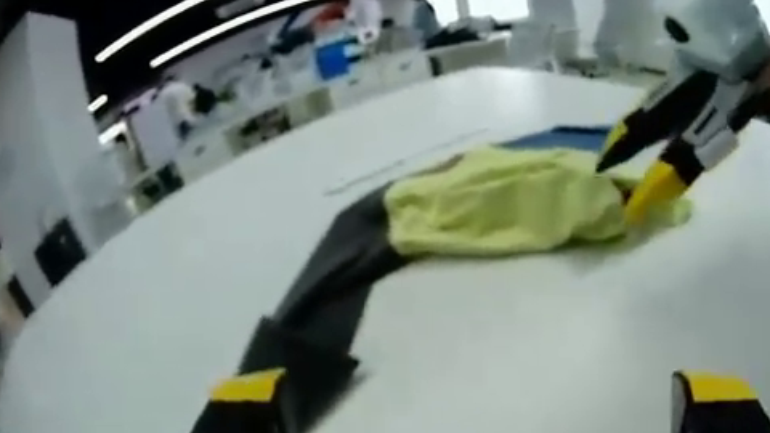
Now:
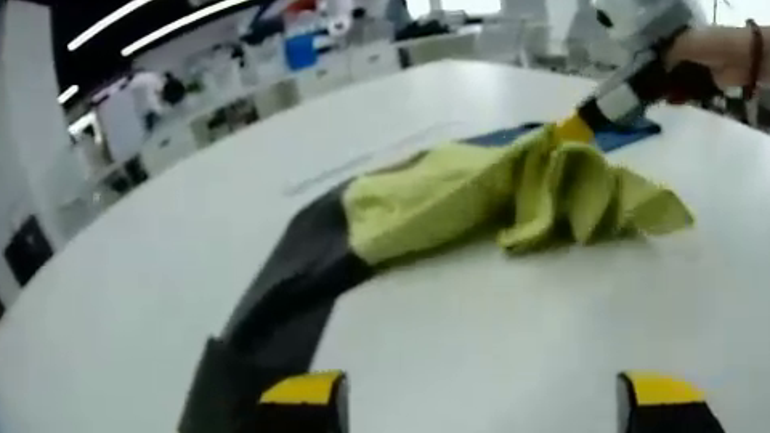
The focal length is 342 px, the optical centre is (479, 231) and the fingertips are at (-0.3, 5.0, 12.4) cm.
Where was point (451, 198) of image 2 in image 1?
[489, 198]
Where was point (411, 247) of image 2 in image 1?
[450, 241]
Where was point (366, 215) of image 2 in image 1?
[404, 213]
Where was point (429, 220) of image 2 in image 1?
[467, 218]
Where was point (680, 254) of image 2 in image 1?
[707, 250]
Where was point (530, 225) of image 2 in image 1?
[564, 222]
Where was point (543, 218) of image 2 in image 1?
[576, 216]
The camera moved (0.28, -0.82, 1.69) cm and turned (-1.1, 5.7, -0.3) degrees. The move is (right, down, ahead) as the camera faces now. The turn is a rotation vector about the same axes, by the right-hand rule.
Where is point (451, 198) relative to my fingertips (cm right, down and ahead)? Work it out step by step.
Same point in image 1: (489, 198)
Lens distortion: small
Corrected for the turn = (489, 198) rotated by (1.1, -5.7, 0.3) degrees = (455, 191)
Shift in y = 191 − 198 = -7 px, too small to triangulate
Depth by eye ≈ 27.8 cm
Right of the camera = (x − centre x) × depth / focal length = (451 − 479) × 27.8 / 342 = -2.3 cm
Down from the camera = (y − centre y) × depth / focal length = (198 − 231) × 27.8 / 342 = -2.7 cm
From the fingertips = (right, down, depth) − fingertips = (-2.3, -2.7, 27.8) − (-0.3, 5.0, 12.4) = (-2.0, -7.7, 15.4) cm
Between the fingers? no
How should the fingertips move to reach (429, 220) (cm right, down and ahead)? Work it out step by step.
Same point in image 1: (467, 218)
Lens distortion: small
Corrected for the turn = (467, 218) rotated by (1.1, -5.7, 0.3) degrees = (433, 211)
Shift in y = 211 − 220 = -9 px, too small to triangulate
Depth by eye ≈ 27.6 cm
Right of the camera = (x − centre x) × depth / focal length = (429 − 479) × 27.6 / 342 = -4.0 cm
Down from the camera = (y − centre y) × depth / focal length = (220 − 231) × 27.6 / 342 = -0.9 cm
From the fingertips = (right, down, depth) − fingertips = (-4.0, -0.9, 27.6) − (-0.3, 5.0, 12.4) = (-3.7, -5.9, 15.2) cm
Between the fingers? no
